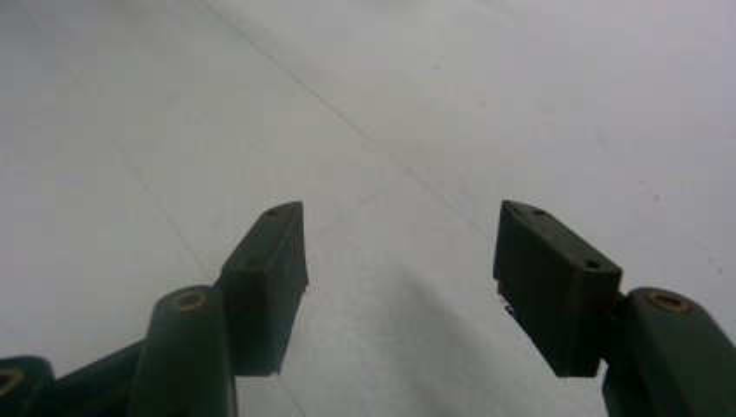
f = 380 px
Give me the range from the camera to the surface at (533, 61). (in cm)
=> Around 21.4 cm.
Depth check: which is nearer the camera, the surface at (259, 308) or the surface at (627, 266)?
=> The surface at (259, 308).
What depth would a depth sensor at the camera report for the surface at (259, 171)? (in cm)
=> Around 16.8 cm.
Ranking the surface at (594, 228) and the surface at (650, 322) by distance from the camera, which comes out farther?
=> The surface at (594, 228).
What's the as-the-crow-flies distance from the surface at (259, 308) to the surface at (650, 322)? (in cm)
=> Around 6.7 cm.
how far is the surface at (533, 61) from the surface at (594, 228) in real life
(in cm)
=> Around 10.9 cm.
Quick check: how far is the surface at (407, 56) from the surface at (627, 266)? (in cm)
=> Around 15.0 cm.
